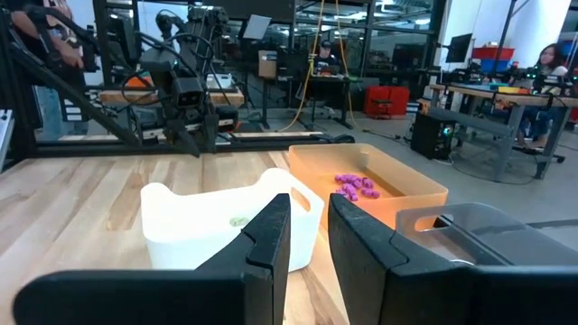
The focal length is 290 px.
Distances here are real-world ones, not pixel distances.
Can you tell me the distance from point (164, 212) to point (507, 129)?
11.103 ft

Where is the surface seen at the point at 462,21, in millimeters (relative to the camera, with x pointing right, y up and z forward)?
(2648, 2116, 4404)

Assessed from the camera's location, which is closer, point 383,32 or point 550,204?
point 550,204

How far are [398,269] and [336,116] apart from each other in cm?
496.7

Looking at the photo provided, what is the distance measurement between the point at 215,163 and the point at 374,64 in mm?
4765

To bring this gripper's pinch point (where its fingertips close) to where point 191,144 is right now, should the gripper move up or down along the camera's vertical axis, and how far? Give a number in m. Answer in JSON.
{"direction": "up", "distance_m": 0.047}

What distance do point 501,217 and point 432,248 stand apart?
0.09 m

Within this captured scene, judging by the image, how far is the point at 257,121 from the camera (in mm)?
4117

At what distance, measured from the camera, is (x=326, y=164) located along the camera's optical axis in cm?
63.2

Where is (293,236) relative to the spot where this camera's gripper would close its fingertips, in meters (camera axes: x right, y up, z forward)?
(-0.004, -0.064, 0.215)

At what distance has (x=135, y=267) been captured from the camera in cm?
33.9

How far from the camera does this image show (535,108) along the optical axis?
10.180ft

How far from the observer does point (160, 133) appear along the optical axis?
0.53 metres

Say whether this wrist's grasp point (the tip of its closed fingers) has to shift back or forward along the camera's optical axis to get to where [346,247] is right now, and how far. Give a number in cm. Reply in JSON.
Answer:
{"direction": "back", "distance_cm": 2.5}

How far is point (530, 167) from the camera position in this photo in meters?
3.38

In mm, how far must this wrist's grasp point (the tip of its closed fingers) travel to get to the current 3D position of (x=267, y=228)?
36

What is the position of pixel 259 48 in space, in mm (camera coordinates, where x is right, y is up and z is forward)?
(-396, 1613, 4196)

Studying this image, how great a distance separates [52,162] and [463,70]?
3993 millimetres

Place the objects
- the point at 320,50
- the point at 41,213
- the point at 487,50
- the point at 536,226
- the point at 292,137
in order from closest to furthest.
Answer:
the point at 41,213, the point at 292,137, the point at 536,226, the point at 487,50, the point at 320,50

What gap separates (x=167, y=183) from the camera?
0.56 metres

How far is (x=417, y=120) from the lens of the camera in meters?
3.68

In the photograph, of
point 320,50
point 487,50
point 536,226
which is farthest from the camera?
point 320,50

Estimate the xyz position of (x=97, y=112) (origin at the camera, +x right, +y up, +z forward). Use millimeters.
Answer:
(-430, 111, 665)

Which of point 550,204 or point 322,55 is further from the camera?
point 322,55

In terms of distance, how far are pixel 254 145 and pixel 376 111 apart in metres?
4.81

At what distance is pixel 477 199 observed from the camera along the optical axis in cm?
250.5

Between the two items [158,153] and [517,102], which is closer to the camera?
[158,153]
